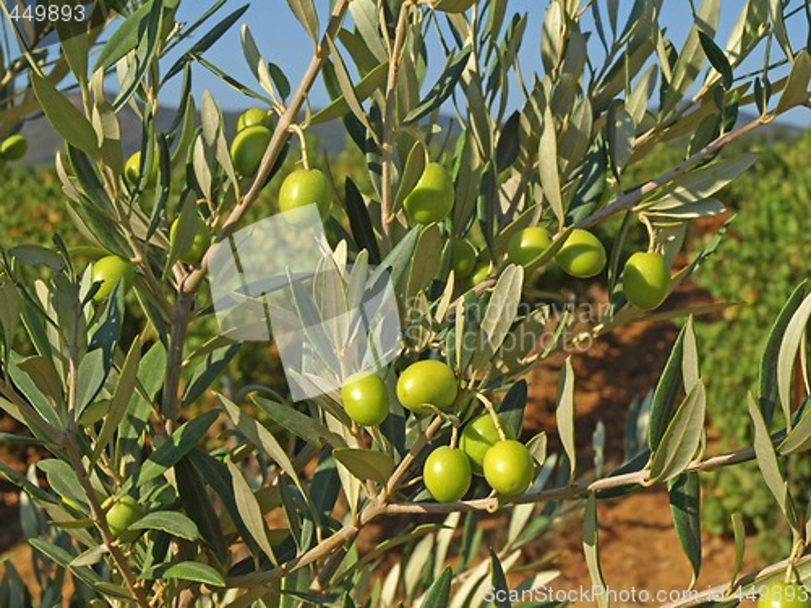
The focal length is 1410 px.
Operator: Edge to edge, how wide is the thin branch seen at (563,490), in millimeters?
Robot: It measures about 4 millimetres.
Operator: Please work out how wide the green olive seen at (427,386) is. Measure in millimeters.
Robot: 17 millimetres, roughly.
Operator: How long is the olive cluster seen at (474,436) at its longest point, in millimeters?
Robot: Roughly 71 millimetres at its longest.
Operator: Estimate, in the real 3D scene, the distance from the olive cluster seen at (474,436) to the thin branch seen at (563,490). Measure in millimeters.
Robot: Approximately 40 millimetres.
